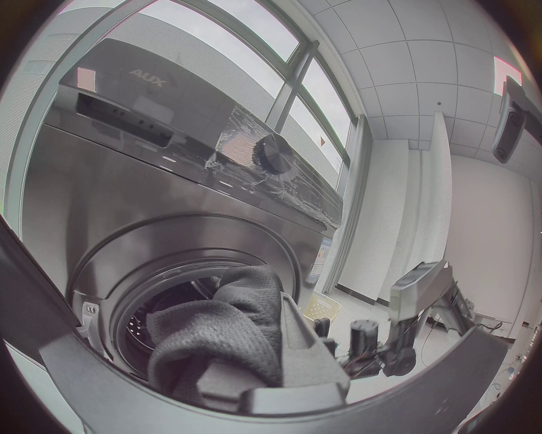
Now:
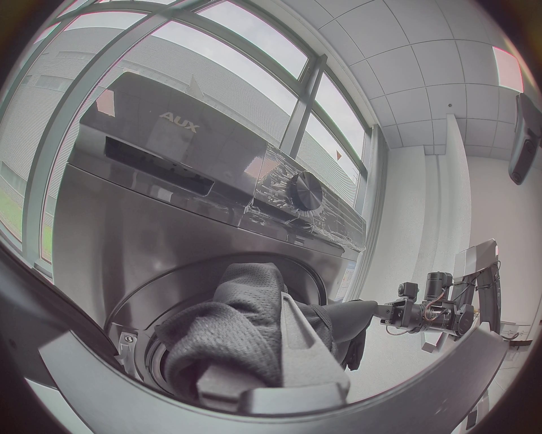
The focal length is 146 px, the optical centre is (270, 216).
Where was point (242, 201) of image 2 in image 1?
[206, 156]
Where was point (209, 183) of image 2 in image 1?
[172, 136]
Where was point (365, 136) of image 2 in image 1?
[351, 126]
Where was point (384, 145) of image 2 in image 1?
[369, 135]
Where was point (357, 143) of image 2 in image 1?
[342, 132]
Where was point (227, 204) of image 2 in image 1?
[190, 158]
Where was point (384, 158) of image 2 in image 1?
[367, 149]
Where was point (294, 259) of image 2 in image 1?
[263, 226]
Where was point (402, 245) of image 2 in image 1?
[381, 233]
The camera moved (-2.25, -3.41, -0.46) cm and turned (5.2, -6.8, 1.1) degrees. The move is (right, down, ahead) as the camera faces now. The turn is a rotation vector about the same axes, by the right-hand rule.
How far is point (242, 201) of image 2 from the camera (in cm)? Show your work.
Match in image 1: (206, 156)
Lens distortion: too large to triangulate
Depth by eye ≈ 16.6 cm
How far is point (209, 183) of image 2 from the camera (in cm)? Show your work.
Match in image 1: (172, 136)
Lens distortion: too large to triangulate
Depth by eye ≈ 14.4 cm
